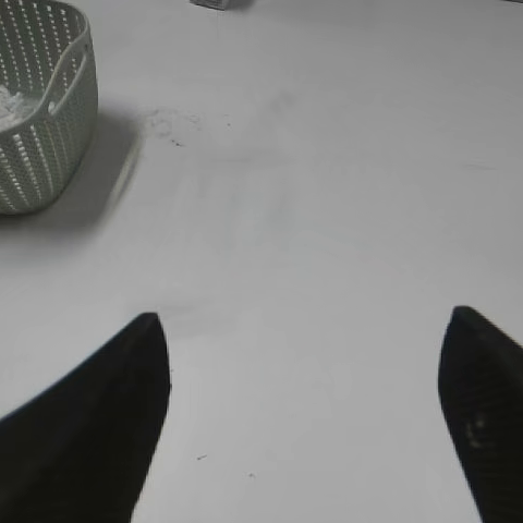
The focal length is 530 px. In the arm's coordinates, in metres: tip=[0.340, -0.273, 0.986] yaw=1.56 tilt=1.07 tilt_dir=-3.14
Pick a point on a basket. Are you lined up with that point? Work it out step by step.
Basket: pixel (29, 46)
Going straight down, the gripper lands at: (312, 520)
Gap right in the picture ≈ -0.214 m
Gap up in the picture ≈ 0.323 m
Picture right, in the arm's axes = (cos(yaw), sin(yaw)) = (cos(1.56), sin(1.56)) = (0.011, 1.000)
Picture up, in the arm's axes = (-sin(yaw), cos(yaw)) = (-1.000, 0.011)
Move = gap right · picture right + gap up · picture up = -0.214 · (0.011, 1.000) + 0.323 · (-1.000, 0.011) = (-0.325, -0.210) m
New position = tip + move = (0.340, -0.273) + (-0.325, -0.210) = (0.015, -0.483) m
Distance to move = √((-0.325)² + (-0.210)²) = 0.387 m
Lined up (within 0.02 m)? 0.387 ≥ 0.02, so no
